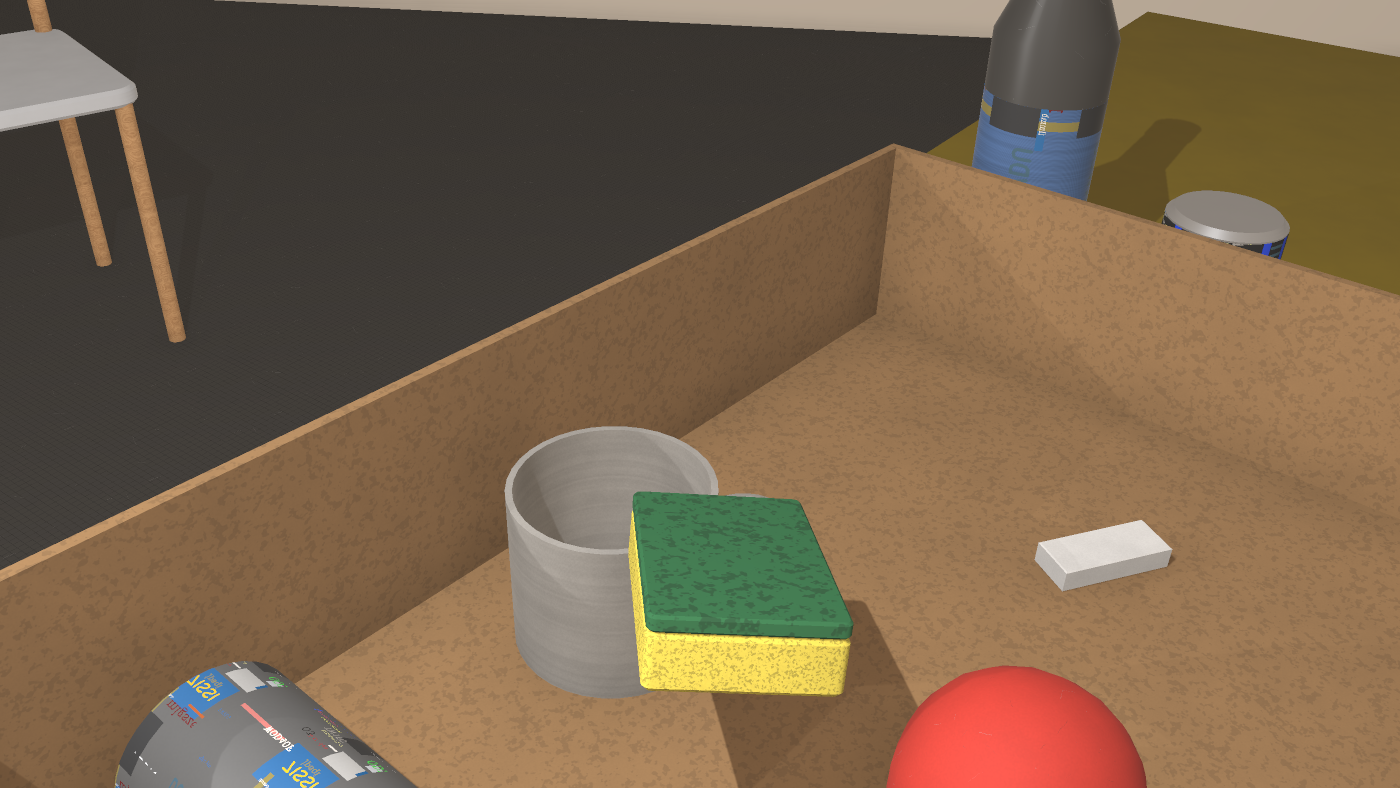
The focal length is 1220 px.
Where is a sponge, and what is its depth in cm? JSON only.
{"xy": [734, 597], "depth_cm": 39.3}
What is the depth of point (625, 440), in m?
0.553
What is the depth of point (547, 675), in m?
0.525
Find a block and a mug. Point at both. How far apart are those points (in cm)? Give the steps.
Block: at (1102, 555), depth ~ 59.0 cm
Mug: at (582, 584), depth ~ 48.7 cm
Difference across the image ~ 24.2 cm
Depth difference = 59.0 - 48.7 = 10.3 cm
Straight-line distance = sqrt(difference across the image**2 + depth difference**2) = sqrt(24.2**2 + 10.3**2) = 26.3 cm
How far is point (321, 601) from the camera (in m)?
0.516
